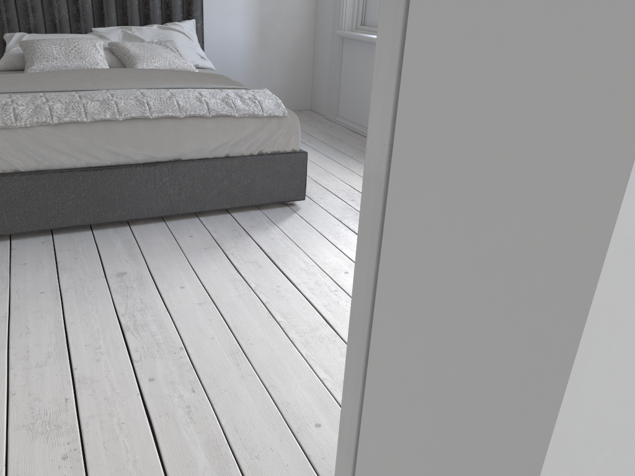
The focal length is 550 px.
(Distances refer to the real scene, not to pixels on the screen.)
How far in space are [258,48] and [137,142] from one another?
119 inches

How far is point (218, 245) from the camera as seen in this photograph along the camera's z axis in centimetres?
261

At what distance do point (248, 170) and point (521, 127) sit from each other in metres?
2.59

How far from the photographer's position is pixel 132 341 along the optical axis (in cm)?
186

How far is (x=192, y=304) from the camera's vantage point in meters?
2.10

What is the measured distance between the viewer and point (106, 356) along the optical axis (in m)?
1.78

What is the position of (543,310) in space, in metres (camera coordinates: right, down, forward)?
(0.15, 0.05, 0.37)

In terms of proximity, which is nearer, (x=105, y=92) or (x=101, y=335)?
(x=101, y=335)

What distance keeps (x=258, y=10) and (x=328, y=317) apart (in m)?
3.91

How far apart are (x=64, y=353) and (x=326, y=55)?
4.19m

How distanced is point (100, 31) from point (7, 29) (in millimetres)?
617

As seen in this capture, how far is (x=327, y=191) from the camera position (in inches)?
133

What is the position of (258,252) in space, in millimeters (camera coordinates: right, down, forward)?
(-272, 77, 2552)

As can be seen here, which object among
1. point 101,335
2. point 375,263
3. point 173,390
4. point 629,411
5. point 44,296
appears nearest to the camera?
point 629,411

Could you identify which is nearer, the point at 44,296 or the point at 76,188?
the point at 44,296

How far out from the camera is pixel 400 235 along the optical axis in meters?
0.51

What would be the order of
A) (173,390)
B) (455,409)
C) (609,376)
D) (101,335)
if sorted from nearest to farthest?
(609,376)
(455,409)
(173,390)
(101,335)

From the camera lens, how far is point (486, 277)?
413 mm

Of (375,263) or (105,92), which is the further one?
(105,92)

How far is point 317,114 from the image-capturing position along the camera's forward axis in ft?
18.1

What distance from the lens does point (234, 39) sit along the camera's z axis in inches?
201

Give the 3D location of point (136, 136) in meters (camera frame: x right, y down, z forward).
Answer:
(-0.84, -0.46, 2.55)

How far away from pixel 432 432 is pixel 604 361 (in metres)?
0.19
